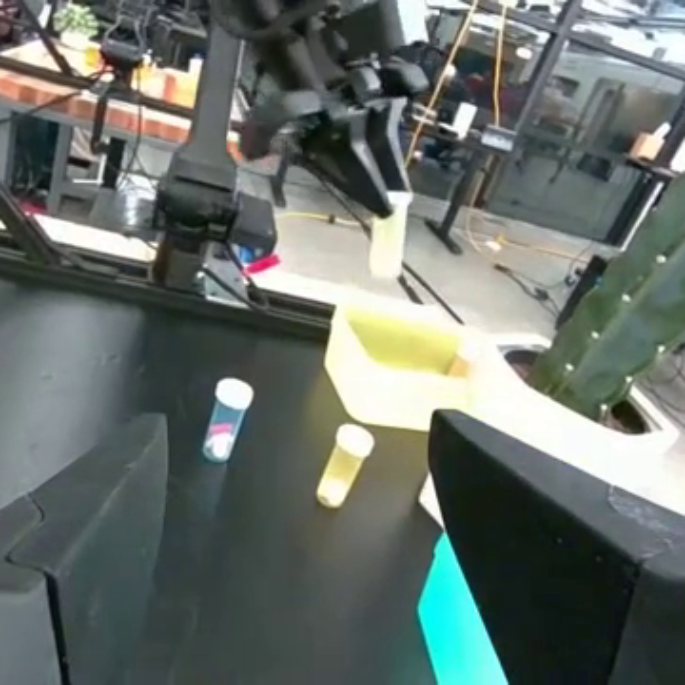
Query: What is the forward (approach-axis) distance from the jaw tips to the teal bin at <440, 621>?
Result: It's 0.188 metres.
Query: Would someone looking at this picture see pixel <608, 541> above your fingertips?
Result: No.
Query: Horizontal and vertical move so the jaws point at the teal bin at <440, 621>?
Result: Move 0.100 metres right and 0.230 metres down to align with the teal bin at <440, 621>.
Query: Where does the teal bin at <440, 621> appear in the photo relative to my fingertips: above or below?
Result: The teal bin at <440, 621> appears below the fingertips in the photo.
